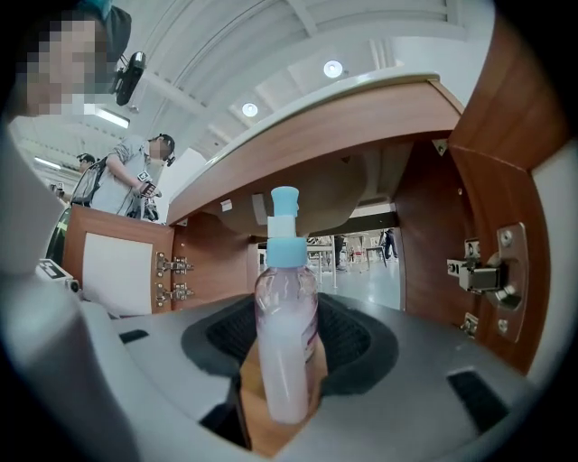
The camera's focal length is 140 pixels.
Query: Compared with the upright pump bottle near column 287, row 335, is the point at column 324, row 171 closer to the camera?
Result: no
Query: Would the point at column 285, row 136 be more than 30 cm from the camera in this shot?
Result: no
